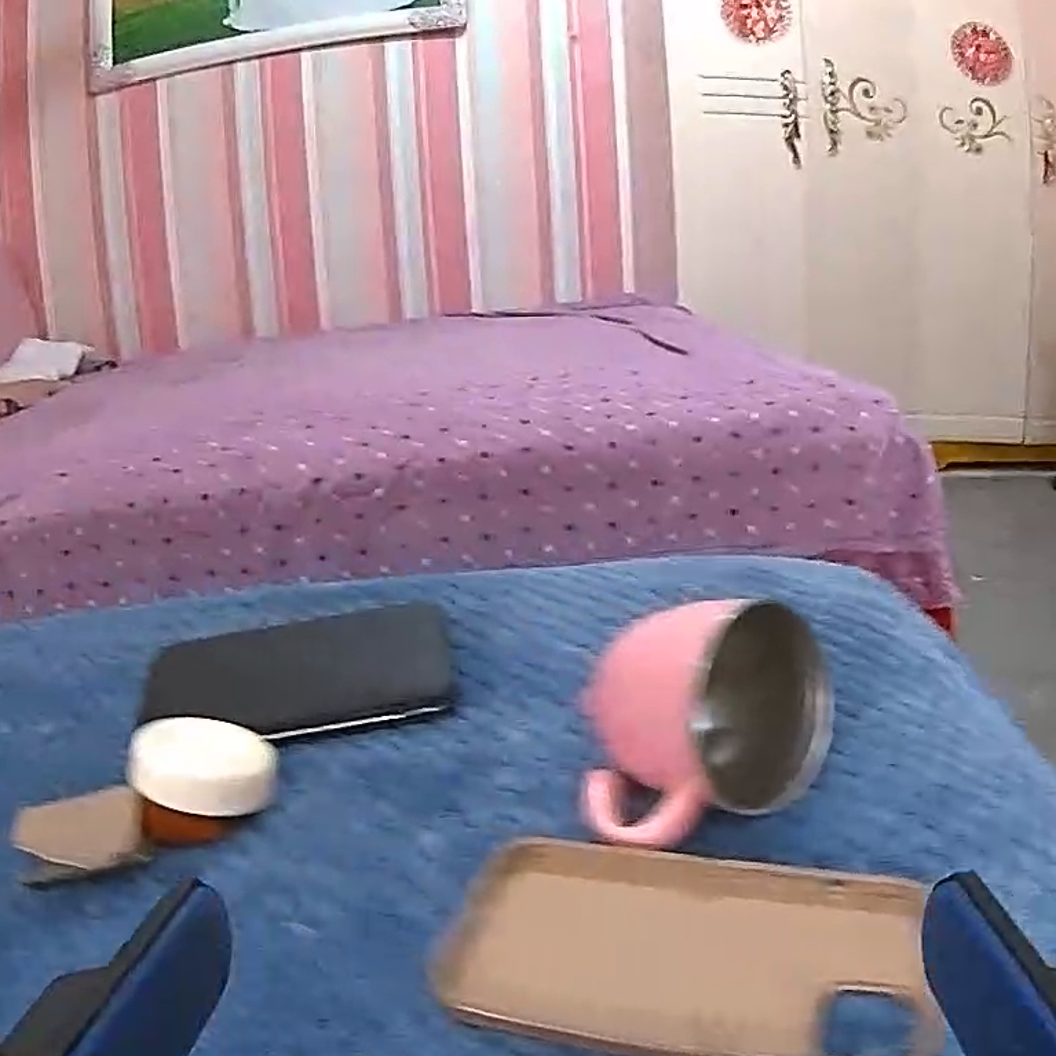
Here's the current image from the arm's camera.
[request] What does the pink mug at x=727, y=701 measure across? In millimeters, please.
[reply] 94mm.
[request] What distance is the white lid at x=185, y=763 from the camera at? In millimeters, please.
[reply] 307mm.
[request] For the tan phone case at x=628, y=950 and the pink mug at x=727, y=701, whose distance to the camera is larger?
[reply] The pink mug.
